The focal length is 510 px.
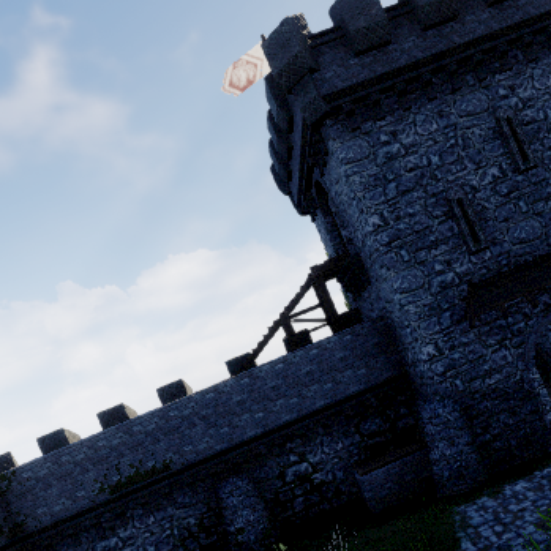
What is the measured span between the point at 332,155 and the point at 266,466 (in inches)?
486

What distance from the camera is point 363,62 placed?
18841 mm

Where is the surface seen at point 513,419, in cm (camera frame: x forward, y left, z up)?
(1637, -832, -500)

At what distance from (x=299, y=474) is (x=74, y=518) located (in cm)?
896

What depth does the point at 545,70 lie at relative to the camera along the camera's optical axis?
19226mm

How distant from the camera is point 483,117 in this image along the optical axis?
18896 mm

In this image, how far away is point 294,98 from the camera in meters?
19.9

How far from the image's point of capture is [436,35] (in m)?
19.0

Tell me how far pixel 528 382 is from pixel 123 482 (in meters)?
15.8

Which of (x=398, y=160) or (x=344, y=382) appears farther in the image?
(x=344, y=382)

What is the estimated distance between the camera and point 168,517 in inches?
767

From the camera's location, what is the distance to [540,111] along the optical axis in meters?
18.9

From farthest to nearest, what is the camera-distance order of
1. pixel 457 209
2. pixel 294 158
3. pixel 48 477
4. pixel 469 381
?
pixel 294 158
pixel 48 477
pixel 457 209
pixel 469 381

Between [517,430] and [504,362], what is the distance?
2.41m

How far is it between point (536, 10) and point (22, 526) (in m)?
26.9

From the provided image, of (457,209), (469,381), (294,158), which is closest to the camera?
(469,381)

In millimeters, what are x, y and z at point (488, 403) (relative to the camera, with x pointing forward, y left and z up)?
(16578, -7461, -4468)

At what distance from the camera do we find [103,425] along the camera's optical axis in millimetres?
23991

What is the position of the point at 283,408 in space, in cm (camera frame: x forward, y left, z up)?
(1983, -34, -541)

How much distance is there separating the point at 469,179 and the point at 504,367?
6818 mm

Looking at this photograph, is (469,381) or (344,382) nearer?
(469,381)

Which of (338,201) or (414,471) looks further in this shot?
(338,201)

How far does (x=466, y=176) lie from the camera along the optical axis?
1845 cm
